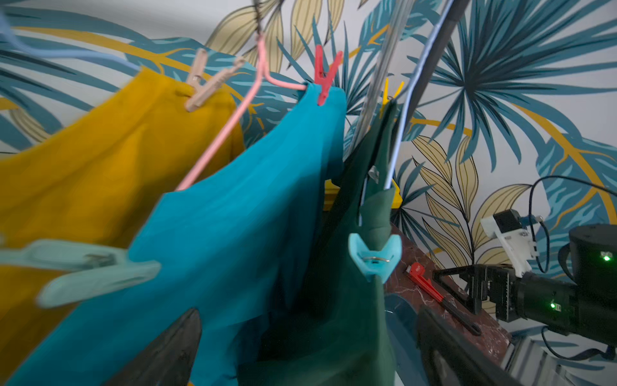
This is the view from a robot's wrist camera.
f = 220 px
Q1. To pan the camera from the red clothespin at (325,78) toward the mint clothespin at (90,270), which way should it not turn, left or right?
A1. Right.

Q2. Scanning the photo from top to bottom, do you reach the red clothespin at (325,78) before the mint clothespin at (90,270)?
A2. Yes.

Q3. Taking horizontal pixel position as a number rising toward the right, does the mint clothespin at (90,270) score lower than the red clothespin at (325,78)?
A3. Yes.

